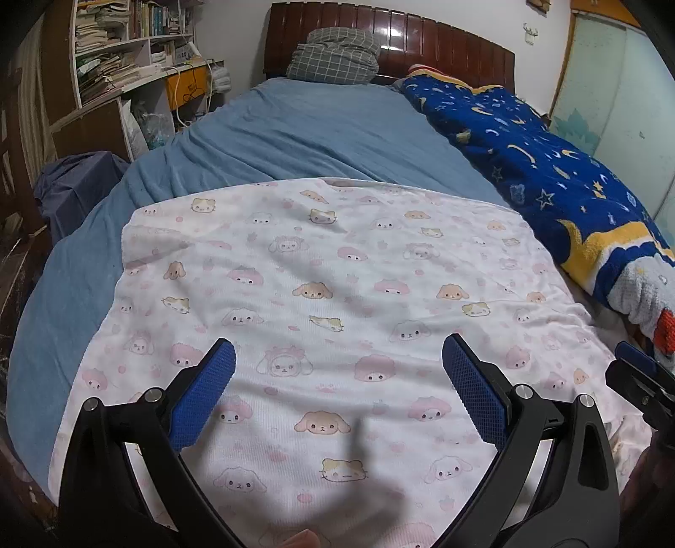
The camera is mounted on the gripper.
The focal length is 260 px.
Need depth of point (378,177) from the camera. Reply in plain English.
About 15.5 in from the camera.

Point to a cartoon-print sheet. It may not be in the frame, in which case answer "not visible".
(320,295)

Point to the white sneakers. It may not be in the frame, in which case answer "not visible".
not visible

